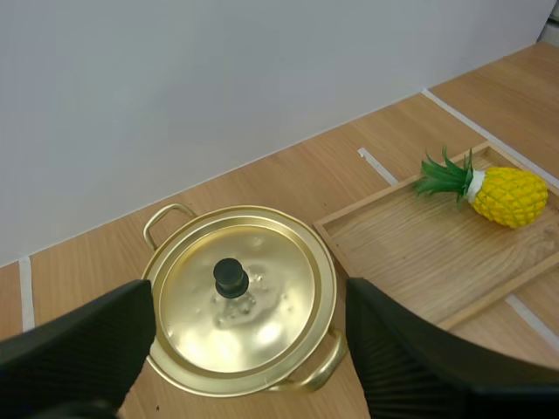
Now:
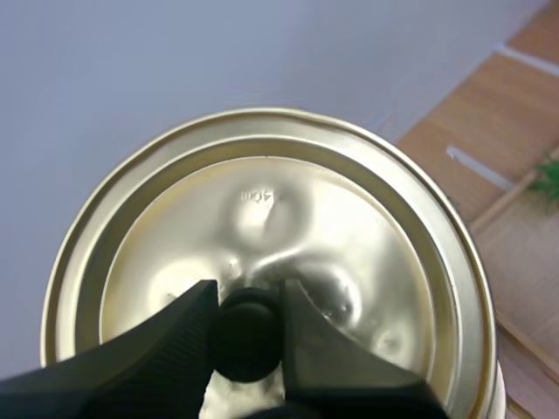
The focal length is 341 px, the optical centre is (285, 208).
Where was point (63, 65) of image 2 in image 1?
out of view
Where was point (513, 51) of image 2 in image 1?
[432, 96]
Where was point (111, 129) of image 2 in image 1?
out of view
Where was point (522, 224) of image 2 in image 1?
[399, 213]
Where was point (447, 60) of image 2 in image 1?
[376, 76]
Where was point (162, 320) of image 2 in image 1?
on the gripper
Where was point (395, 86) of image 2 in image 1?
[325, 73]
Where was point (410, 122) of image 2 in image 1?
[335, 121]
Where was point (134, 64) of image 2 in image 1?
out of view
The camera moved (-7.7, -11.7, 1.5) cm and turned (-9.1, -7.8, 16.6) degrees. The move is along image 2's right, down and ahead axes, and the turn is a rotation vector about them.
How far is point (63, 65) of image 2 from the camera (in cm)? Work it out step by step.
In image 1: out of view, so can't triangulate
Estimated depth: about 17.9 cm
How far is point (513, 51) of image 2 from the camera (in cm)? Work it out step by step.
In image 1: (432, 96)
Lens distortion: small
With the camera's turn undone = (432, 96) rotated by (9.1, 7.8, -16.6) degrees = (452, -29)
Disparity in y = -29 - 51 = -80 px
Pixels from centre = -29 - 208 = -237 px
Depth = (focal length * move down - pixels from centre * move ahead) / disparity = (341 * (-11.7) - (-237) * 1.5) / (-80) = (-3989.7 - (-355.5)) / (-80) = -3634.2 / (-80) = 45.4 cm
